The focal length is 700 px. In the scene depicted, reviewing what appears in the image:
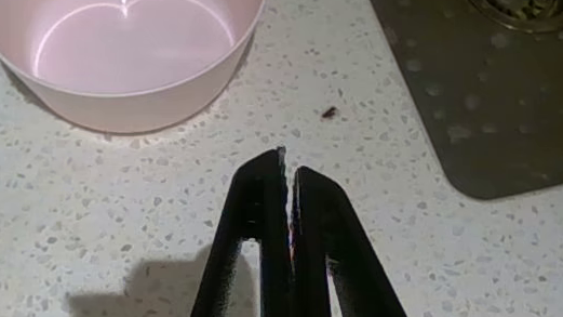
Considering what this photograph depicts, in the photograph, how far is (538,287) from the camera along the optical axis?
0.885 ft

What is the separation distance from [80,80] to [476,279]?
0.183m

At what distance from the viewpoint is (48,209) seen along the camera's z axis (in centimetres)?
26.9

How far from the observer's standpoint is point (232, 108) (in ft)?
0.981

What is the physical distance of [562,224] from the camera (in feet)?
0.935

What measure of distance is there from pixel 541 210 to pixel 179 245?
0.471ft

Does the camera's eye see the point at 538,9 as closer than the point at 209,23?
No

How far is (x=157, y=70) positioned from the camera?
30.4 centimetres

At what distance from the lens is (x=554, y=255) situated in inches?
10.92

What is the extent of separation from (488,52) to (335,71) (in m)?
0.341

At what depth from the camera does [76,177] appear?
27.6cm

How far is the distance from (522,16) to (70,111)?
1.572 ft

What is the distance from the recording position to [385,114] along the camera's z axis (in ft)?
0.998

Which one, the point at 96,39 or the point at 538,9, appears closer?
the point at 96,39

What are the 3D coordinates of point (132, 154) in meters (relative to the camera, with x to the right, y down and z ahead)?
(-0.062, -0.002, 0.284)

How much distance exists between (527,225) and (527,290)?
2.7cm

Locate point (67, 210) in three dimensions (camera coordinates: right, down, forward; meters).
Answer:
(-0.085, 0.020, 0.269)

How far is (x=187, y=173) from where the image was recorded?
0.924 feet

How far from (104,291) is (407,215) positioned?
0.398ft

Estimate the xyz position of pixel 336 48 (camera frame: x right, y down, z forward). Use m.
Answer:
(0.023, -0.048, 0.320)

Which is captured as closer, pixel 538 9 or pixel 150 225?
pixel 150 225
